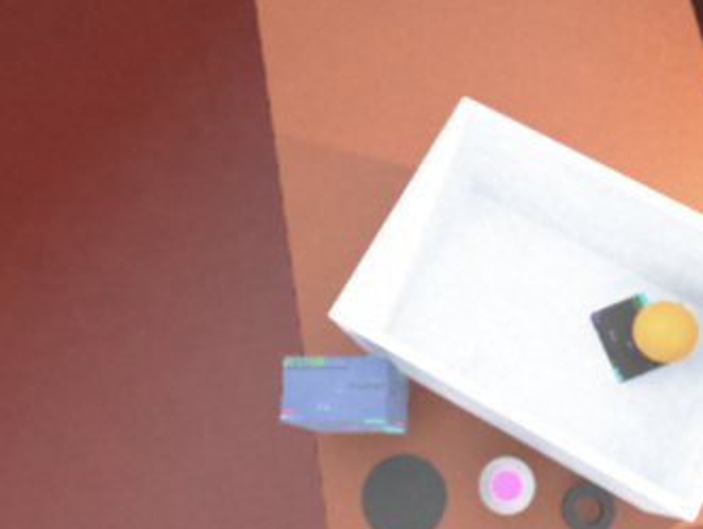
For the point at [439, 327] versus the bottle @ [505, 485], closer to the camera is the bottle @ [505, 485].
The coaster @ [403, 498] is more remote from the camera than the box @ [344, 395] by 12 cm.
Of the point at [640, 150] and the point at [684, 212], the one in front from the camera's view is the point at [684, 212].
Comparing the point at [169, 295] with the point at [365, 263], the object at greater depth is the point at [169, 295].
Taking the point at [390, 370] as the reference, the point at [333, 242] is farther away by 21 cm.
From the point at [365, 263] to the coaster @ [403, 498] it is 31 cm.
